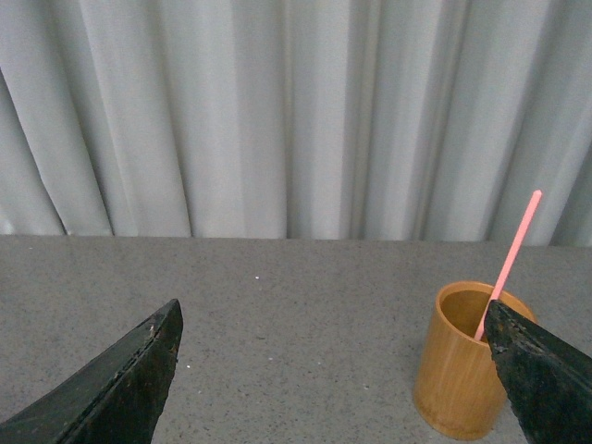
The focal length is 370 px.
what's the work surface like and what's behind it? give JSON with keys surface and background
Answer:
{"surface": "flat dark grey speckled", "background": "light grey pleated curtain"}
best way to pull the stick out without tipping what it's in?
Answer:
Pinch the upper end, lift along its tilt
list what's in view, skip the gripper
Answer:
brown cup, pink stick, grey curtain, dark tabletop
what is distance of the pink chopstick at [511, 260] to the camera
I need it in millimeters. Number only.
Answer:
329
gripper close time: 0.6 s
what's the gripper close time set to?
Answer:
The gripper close time is 0.6 s.
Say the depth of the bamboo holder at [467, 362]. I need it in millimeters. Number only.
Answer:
300
